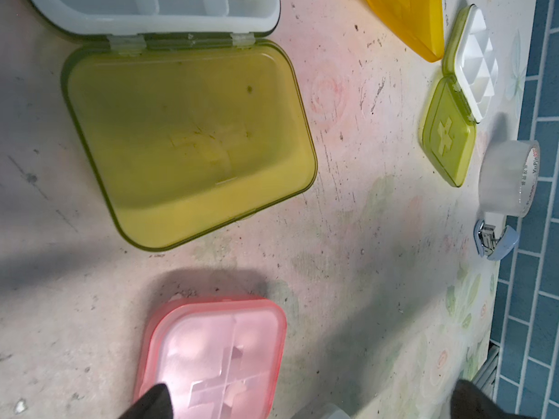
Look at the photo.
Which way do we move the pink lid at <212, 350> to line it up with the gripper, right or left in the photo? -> right
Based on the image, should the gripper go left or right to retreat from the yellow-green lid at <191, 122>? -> right
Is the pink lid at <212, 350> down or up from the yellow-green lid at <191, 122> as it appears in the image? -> down
